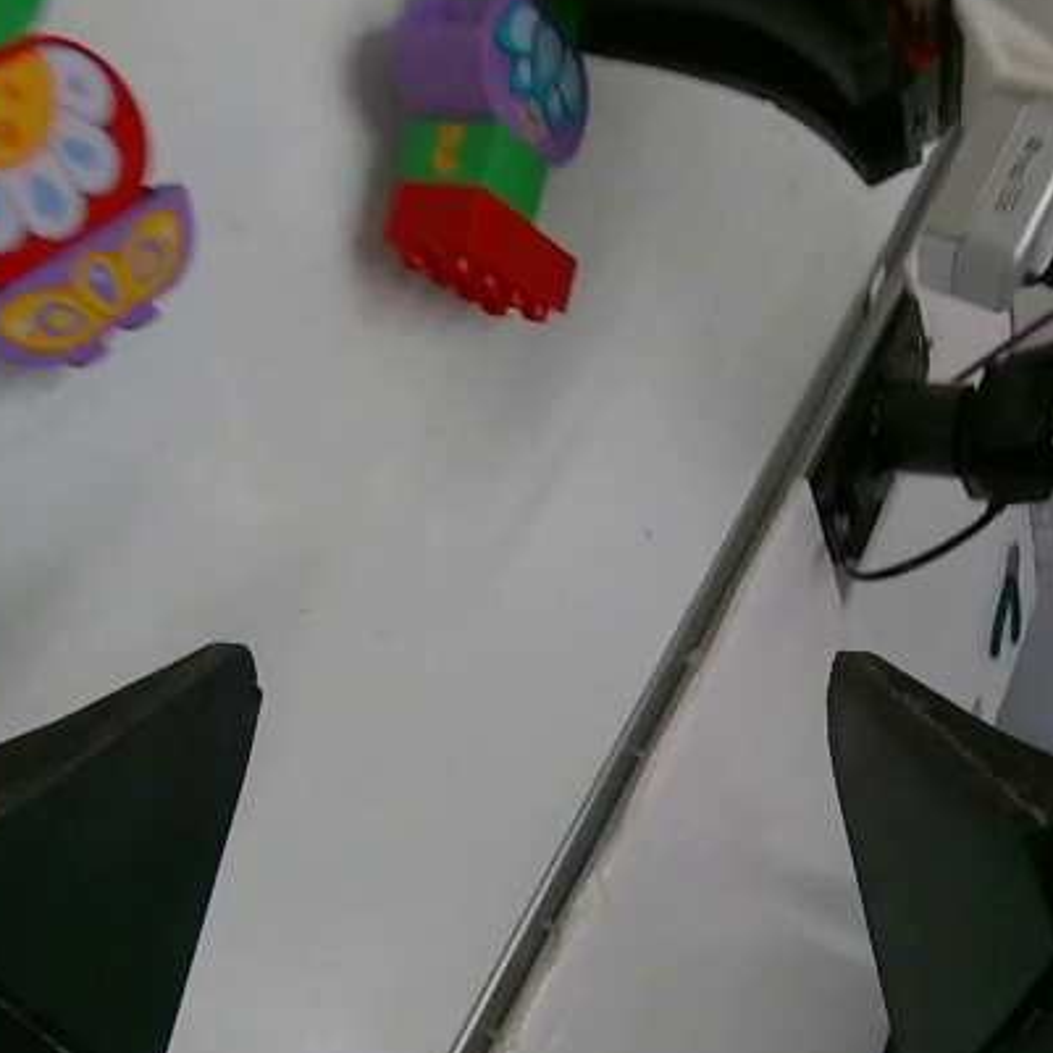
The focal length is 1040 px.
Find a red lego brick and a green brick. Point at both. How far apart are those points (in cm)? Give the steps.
Red lego brick: pixel (463, 237), depth: about 29.9 cm
Green brick: pixel (479, 153), depth: about 29.9 cm
Difference in the image plane: about 2.5 cm
Depth difference = 29.9 - 29.9 = 0.0 cm
Straight-line distance = sqrt(difference in the image plane^2 + depth difference^2) = sqrt(2.5^2 + 0.0^2) = 2.5 cm
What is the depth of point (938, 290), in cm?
26.7
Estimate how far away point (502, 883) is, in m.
0.436
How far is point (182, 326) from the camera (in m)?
0.280
